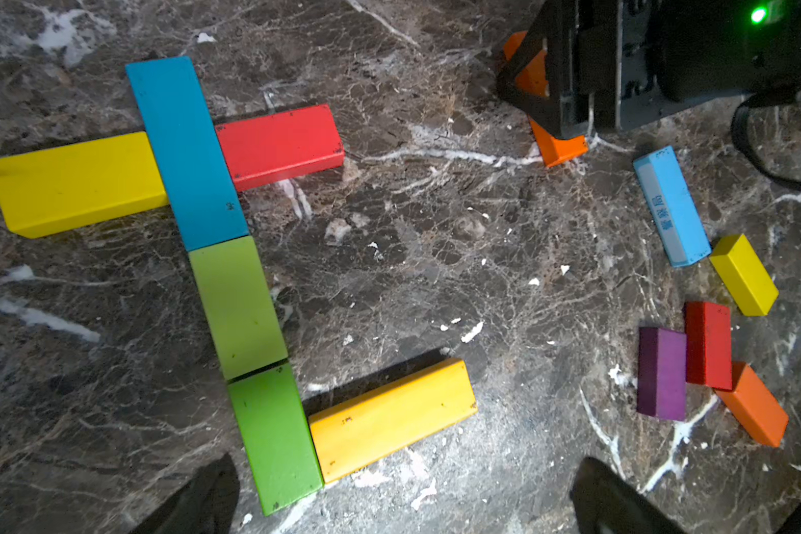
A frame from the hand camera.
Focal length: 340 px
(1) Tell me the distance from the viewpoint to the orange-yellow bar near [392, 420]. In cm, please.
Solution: 18.1 centimetres
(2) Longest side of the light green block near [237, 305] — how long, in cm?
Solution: 5.9 centimetres
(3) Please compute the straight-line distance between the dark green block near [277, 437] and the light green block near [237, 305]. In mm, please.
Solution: 62 millimetres
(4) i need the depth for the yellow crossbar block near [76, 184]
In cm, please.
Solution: 15.2 centimetres
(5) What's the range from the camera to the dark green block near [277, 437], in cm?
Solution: 16.4 centimetres
